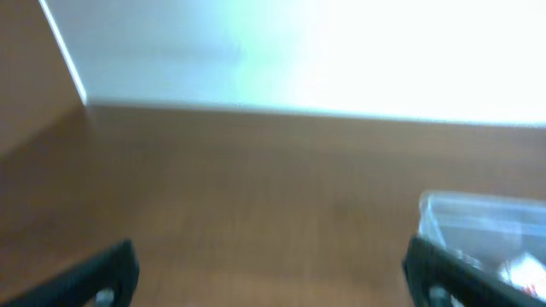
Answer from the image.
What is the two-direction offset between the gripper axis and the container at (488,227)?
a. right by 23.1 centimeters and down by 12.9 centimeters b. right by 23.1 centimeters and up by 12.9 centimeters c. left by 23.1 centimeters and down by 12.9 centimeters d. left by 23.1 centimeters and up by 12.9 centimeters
a
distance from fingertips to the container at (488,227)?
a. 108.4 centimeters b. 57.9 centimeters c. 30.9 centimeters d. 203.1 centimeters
c
